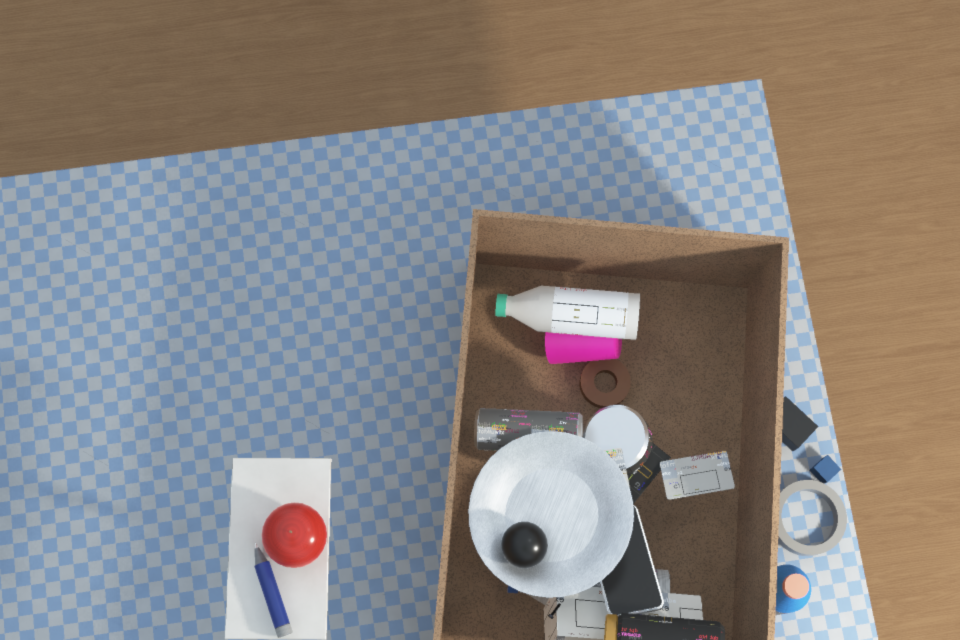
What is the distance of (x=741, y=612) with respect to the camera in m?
1.859

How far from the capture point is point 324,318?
78.73 inches

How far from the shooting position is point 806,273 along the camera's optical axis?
2726mm

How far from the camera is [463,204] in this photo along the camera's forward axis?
204.5 cm

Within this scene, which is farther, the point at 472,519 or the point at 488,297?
the point at 488,297

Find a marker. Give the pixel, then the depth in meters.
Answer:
(271,594), 1.682 meters

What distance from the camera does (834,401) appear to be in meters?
2.667

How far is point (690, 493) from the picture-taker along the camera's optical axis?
1810 millimetres

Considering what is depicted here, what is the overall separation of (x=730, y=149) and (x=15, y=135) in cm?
142.8

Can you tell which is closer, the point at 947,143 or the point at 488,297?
the point at 488,297

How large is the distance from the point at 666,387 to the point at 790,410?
0.170m

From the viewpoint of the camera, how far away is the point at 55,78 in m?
2.785

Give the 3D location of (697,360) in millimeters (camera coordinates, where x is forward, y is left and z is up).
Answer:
(1995, -302, -56)

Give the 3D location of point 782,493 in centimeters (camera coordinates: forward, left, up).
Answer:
(193.2, -40.6, -23.3)

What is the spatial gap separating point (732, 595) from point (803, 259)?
3.234ft

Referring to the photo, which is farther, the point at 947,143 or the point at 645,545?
the point at 947,143

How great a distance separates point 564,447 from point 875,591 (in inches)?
41.55

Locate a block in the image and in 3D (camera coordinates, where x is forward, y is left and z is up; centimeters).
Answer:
(795, 425), at (194.4, -42.6, -14.3)

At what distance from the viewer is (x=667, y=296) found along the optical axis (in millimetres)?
2016
